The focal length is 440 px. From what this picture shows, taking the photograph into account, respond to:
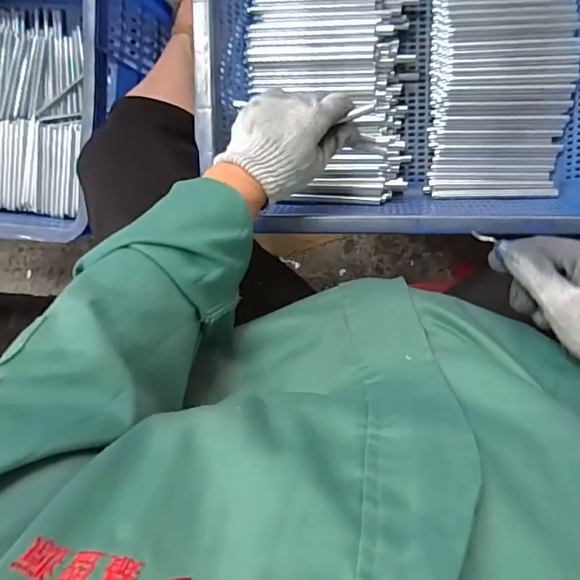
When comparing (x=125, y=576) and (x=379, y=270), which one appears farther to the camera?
(x=379, y=270)

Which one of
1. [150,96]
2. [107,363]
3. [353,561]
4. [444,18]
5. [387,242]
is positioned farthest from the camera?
[387,242]

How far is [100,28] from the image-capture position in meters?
0.599

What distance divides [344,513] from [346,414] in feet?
0.203

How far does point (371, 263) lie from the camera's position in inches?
31.48

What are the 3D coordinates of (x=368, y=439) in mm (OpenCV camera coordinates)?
(41, 74, 225)

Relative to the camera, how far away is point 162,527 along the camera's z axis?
7.50 inches

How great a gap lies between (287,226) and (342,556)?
0.329m

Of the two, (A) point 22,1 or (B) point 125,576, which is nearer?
(B) point 125,576

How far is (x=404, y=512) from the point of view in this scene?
0.188 meters

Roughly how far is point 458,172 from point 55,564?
502 millimetres

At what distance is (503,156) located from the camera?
49.8cm

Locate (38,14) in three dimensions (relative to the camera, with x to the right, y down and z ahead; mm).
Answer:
(-452, -507, 846)

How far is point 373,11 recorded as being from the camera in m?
0.459

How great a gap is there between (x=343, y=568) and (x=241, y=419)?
0.288 feet

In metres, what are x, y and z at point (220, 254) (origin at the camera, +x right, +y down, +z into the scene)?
(-0.047, -0.027, 0.332)

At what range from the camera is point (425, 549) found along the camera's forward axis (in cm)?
16.3

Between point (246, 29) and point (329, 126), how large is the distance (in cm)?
19.5

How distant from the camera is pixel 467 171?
1.671ft

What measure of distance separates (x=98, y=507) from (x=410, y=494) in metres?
0.129

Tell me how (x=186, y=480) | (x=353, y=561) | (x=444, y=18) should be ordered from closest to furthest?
(x=353, y=561), (x=186, y=480), (x=444, y=18)

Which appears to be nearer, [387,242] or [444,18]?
[444,18]

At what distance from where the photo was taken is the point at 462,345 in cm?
31.0
